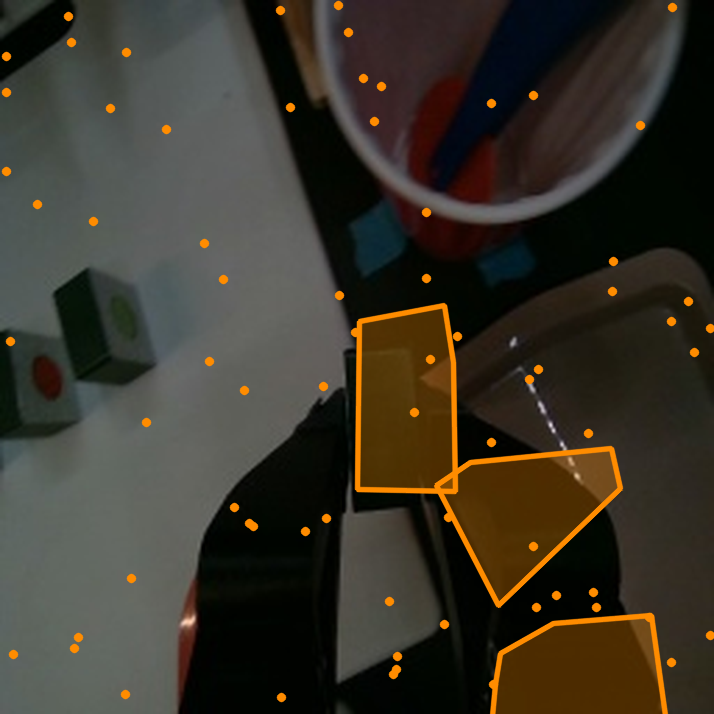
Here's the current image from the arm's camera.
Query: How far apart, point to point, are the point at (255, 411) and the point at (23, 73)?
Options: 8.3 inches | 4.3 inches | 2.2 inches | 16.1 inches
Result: 8.3 inches
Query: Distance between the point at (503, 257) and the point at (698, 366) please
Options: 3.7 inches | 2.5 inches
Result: 3.7 inches
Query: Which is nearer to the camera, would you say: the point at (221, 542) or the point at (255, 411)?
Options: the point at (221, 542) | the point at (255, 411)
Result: the point at (221, 542)
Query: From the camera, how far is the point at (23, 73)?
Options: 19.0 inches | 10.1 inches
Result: 10.1 inches
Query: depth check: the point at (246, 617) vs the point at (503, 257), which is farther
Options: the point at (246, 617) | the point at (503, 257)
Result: the point at (503, 257)
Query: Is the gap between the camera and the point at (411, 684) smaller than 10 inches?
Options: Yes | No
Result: Yes
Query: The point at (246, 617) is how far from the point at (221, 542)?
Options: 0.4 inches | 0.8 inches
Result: 0.4 inches
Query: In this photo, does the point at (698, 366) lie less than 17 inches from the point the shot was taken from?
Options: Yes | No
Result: Yes
